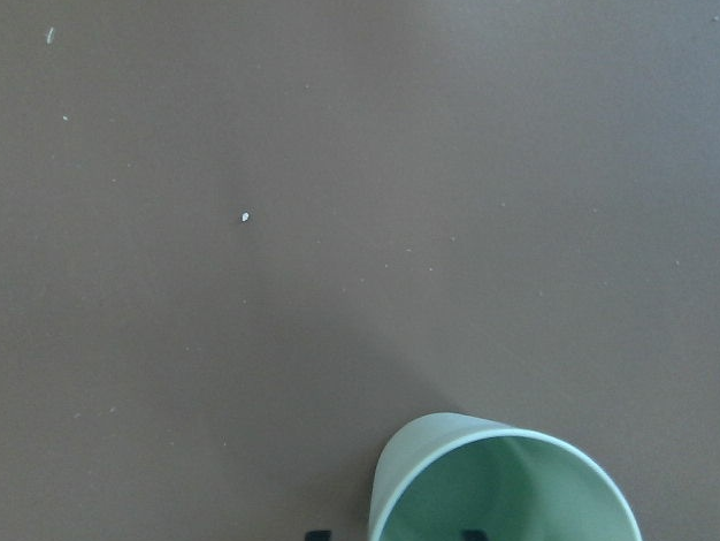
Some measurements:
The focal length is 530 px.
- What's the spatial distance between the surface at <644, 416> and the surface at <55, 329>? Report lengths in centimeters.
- Best guess: 24.8cm.
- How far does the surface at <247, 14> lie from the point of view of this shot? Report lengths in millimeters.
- I'd estimate 232mm.
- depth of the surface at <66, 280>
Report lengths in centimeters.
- Looks like 21.8cm.
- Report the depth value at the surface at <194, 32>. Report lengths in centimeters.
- It's about 23.0cm away.
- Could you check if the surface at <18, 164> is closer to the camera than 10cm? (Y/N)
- N
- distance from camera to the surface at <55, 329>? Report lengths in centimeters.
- Maybe 21.6cm.
